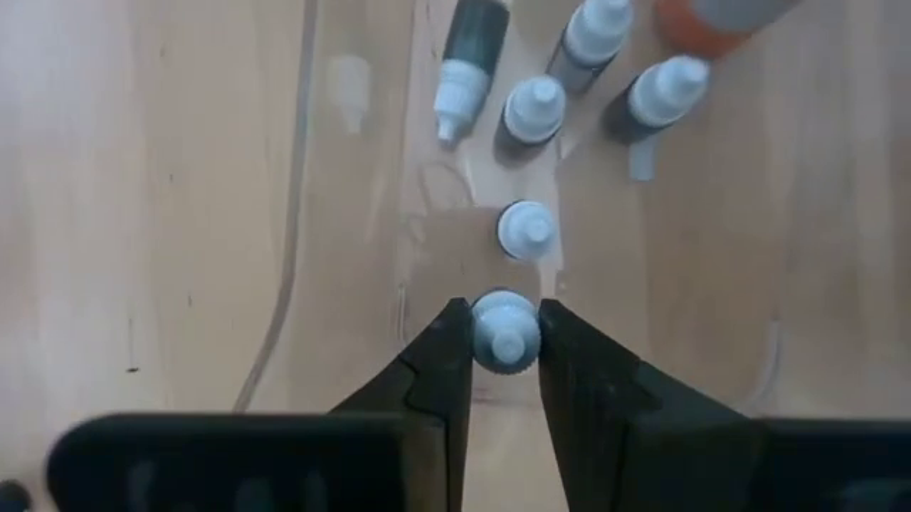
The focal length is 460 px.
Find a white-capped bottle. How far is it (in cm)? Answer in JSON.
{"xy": [533, 114], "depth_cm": 14.6}
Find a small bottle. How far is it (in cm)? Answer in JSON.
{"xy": [595, 30], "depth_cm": 14.3}
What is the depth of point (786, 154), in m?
0.183
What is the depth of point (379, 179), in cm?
18.0
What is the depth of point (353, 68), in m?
0.179
